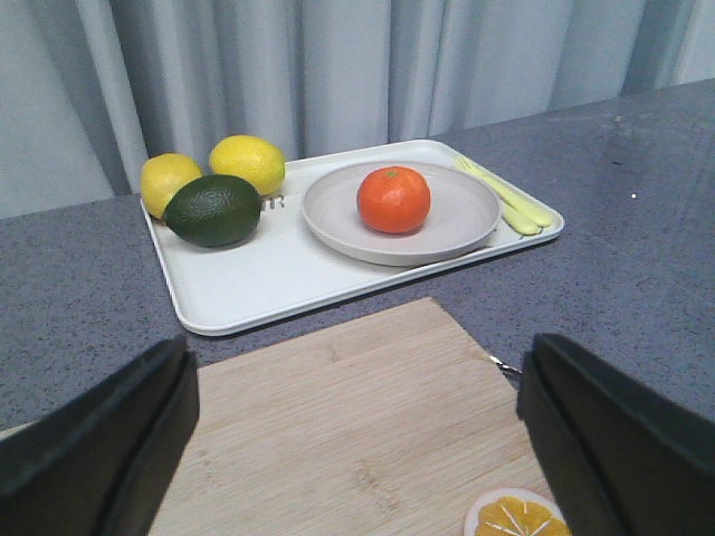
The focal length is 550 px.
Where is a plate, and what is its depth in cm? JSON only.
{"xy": [465, 212], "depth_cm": 57.6}
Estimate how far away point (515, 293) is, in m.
0.466
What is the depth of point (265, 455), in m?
0.309
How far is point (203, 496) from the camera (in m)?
0.287
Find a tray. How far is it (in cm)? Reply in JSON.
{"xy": [227, 290], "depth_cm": 45.5}
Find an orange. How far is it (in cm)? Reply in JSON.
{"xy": [393, 194], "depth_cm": 50.1}
